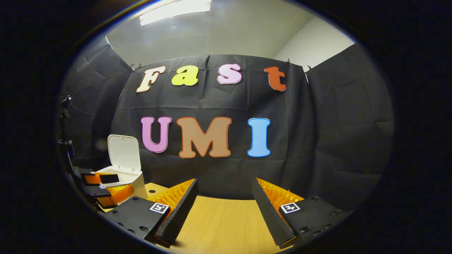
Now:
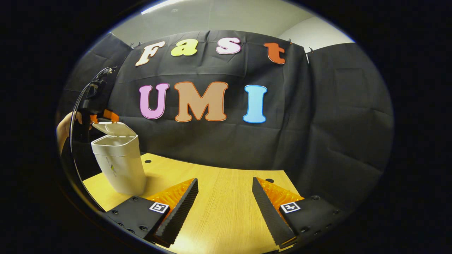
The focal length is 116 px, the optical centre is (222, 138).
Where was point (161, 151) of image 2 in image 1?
[165, 183]
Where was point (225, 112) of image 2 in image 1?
[229, 148]
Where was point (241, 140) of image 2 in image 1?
[246, 174]
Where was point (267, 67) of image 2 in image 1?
[269, 96]
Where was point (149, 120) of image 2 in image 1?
[152, 153]
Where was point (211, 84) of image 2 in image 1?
[214, 119]
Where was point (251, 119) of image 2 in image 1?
[255, 153]
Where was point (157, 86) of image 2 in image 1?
[159, 120]
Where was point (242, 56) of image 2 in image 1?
[244, 86]
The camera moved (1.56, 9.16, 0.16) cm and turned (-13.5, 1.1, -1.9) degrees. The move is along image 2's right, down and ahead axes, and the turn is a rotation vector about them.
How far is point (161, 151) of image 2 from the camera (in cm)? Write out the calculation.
Match in image 1: (165, 183)
Lens distortion: too large to triangulate
Depth ≈ 88.0 cm
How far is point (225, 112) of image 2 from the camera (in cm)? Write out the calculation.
Match in image 1: (229, 148)
Lens distortion: small
With the camera's turn undone = (229, 148) rotated by (13.5, -1.1, 1.9) degrees = (227, 121)
Parallax in y = 121 - 112 = 9 px, too small to triangulate
Depth ≈ 77.2 cm
